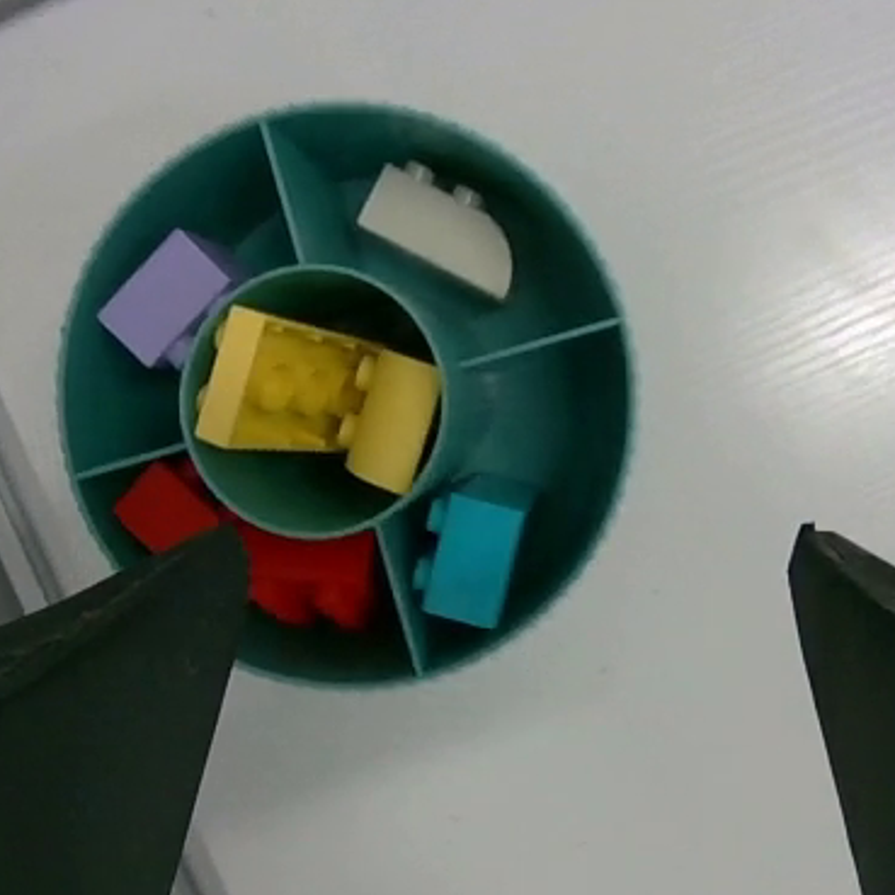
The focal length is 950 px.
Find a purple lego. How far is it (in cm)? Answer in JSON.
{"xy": [151, 314], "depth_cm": 24.4}
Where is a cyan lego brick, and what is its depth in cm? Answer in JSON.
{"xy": [476, 520], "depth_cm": 24.4}
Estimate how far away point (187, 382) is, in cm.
21.6
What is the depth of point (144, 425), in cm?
27.4
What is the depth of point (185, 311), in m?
0.244
